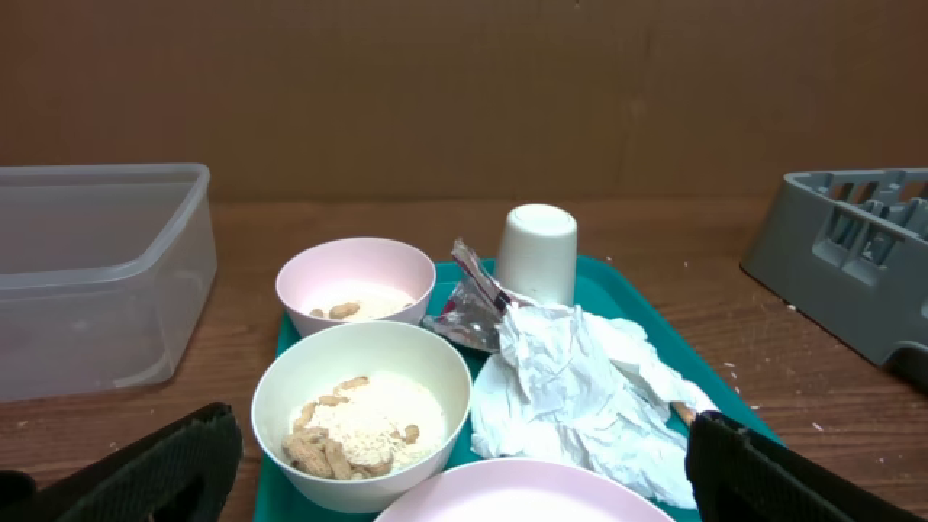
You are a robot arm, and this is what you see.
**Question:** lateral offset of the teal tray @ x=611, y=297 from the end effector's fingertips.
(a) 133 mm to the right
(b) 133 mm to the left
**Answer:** a

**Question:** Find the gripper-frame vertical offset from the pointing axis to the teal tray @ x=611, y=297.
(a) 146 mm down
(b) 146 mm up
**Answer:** a

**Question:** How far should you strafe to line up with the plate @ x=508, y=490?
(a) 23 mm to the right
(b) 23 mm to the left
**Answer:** a

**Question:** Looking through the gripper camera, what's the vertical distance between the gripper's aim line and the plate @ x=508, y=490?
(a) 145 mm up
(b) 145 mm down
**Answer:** b

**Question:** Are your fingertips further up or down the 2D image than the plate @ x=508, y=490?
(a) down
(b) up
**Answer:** b

